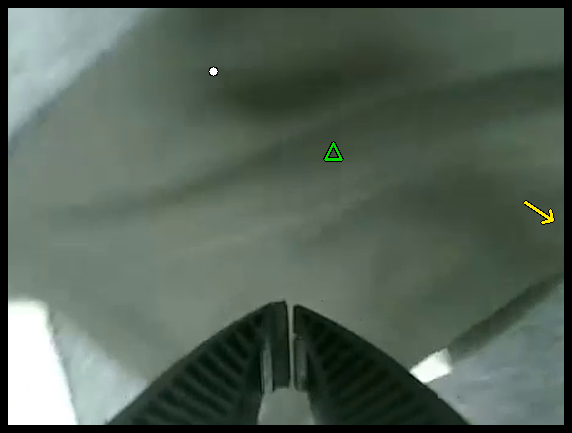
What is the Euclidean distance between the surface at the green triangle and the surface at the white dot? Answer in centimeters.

4.2cm

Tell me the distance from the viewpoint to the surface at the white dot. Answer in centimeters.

16.1cm

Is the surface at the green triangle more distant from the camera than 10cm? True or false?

True

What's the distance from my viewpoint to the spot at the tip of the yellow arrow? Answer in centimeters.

17.4cm

